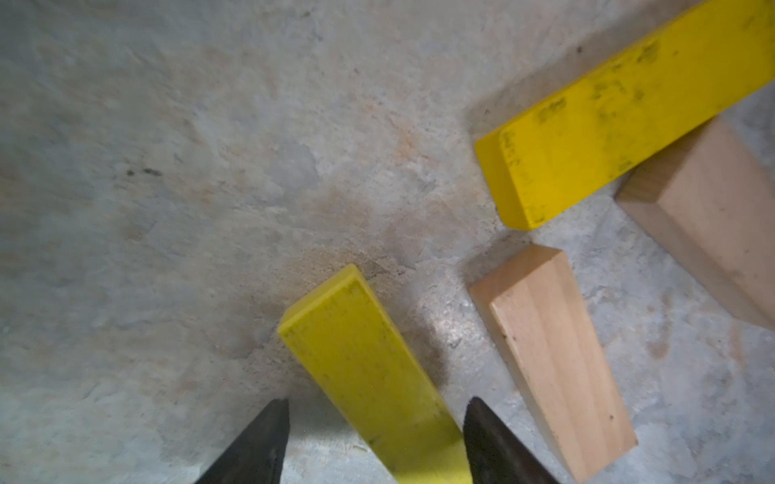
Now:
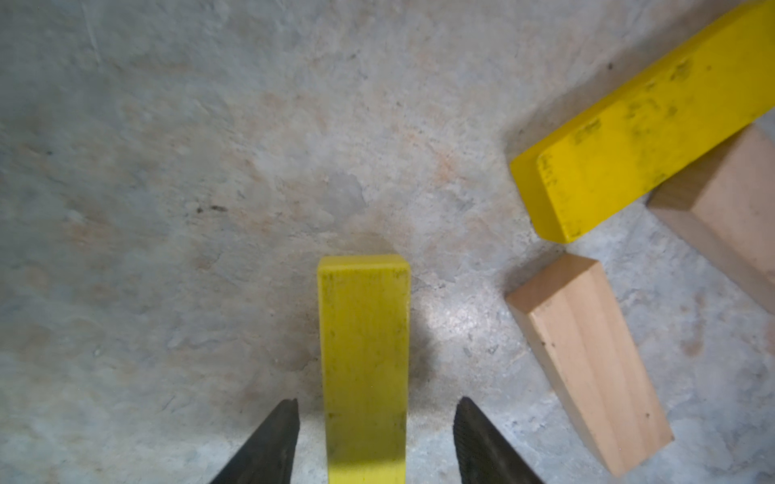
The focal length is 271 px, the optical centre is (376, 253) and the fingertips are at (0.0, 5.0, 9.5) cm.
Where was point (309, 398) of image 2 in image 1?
[254, 390]
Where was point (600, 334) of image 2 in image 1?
[564, 329]
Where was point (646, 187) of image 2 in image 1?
[611, 175]
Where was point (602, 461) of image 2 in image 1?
[565, 465]
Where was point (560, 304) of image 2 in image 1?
[521, 294]
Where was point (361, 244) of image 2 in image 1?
[313, 221]
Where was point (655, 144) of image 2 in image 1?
[621, 128]
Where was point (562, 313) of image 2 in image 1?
[524, 304]
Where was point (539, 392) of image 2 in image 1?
[503, 391]
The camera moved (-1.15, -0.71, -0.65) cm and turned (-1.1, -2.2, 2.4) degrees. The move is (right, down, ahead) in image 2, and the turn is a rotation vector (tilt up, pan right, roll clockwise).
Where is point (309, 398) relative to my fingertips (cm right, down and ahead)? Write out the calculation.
In image 1: (254, 390)
Lens distortion: small
With the camera's turn undone = (254, 390) rotated by (1.1, 2.2, -2.4) degrees = (273, 386)
Disparity in x = 273 - 309 = -36 px
Pixels from centre = 273 - 376 = -103 px
Depth = (focal length * move right - pixels from centre * move ahead) / disparity = (271 * (-1.15) - (-103) * (-0.65)) / (-36) = (-311.65 - 66.95) / (-36) = -378.6 / (-36) = 10.5 cm
Right of the camera: about -2.6 cm
Down from the camera: about 5.2 cm
Offset = (right, down, depth) - fingertips = (-2.6, 5.2, 10.5) - (0.0, 5.0, 9.5) = (-2.6, 0.2, 1.0) cm
Between the fingers? maybe
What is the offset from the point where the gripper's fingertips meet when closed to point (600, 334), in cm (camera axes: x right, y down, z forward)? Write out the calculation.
In image 1: (564, 329)
Lens distortion: small
With the camera's turn undone = (564, 329) rotated by (1.1, 2.2, -2.4) degrees = (582, 317)
Disparity in x = 582 - 600 = -18 px
Pixels from centre = 582 - 376 = 206 px
Depth = (focal length * move right - pixels from centre * move ahead) / disparity = (271 * (-1.15) - 206 * (-0.65)) / (-18) = (-311.65 - (-133.9)) / (-18) = -177.75 / (-18) = 9.9 cm
Right of the camera: about 8.2 cm
Down from the camera: about 2.8 cm
Offset = (right, down, depth) - fingertips = (8.2, 2.8, 9.9) - (0.0, 5.0, 9.5) = (8.2, -2.2, 0.4) cm
Between the fingers? no
